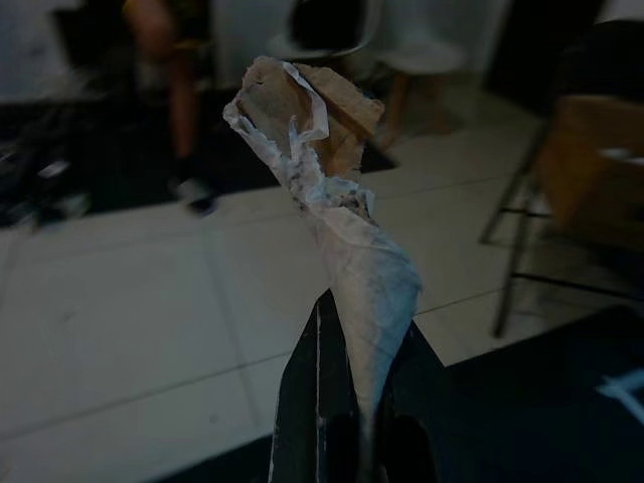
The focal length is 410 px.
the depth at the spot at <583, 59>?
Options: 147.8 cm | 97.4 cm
97.4 cm
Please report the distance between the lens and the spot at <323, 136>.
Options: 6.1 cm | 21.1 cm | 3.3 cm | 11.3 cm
11.3 cm
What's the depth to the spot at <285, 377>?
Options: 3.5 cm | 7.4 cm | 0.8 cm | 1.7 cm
7.4 cm
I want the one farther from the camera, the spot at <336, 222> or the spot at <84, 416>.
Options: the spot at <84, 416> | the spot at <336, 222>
the spot at <84, 416>
